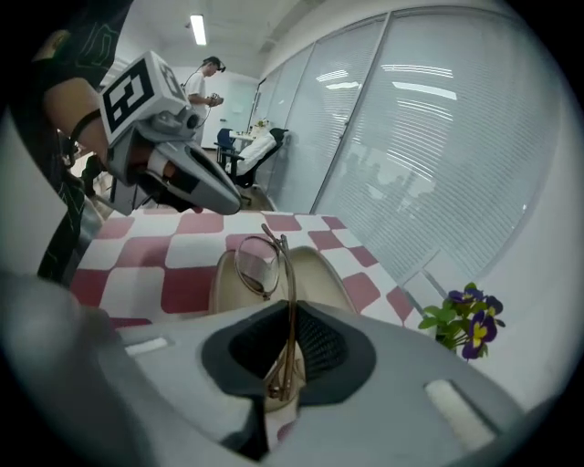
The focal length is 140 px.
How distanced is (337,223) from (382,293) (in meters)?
0.23

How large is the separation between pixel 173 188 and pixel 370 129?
3.229 feet

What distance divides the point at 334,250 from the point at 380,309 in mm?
149

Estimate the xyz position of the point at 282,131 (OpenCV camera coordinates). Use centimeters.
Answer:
(-12.0, -112.0, 133.7)

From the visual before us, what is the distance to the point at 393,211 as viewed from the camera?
605 millimetres

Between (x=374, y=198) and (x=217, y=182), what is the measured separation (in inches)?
31.11

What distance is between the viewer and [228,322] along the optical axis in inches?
2.51

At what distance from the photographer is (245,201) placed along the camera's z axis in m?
1.84

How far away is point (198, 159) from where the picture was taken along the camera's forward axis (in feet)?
0.44

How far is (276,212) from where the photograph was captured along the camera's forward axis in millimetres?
344

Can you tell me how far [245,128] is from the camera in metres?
3.04

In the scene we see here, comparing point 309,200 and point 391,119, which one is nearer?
point 391,119

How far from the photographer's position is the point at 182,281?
0.468 ft

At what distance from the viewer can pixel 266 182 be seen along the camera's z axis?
205.6cm

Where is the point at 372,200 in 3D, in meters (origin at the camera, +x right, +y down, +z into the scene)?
(0.451, -0.180, 0.707)

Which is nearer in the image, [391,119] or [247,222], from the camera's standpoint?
[247,222]

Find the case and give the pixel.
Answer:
[315, 275]

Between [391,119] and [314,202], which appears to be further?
[314,202]
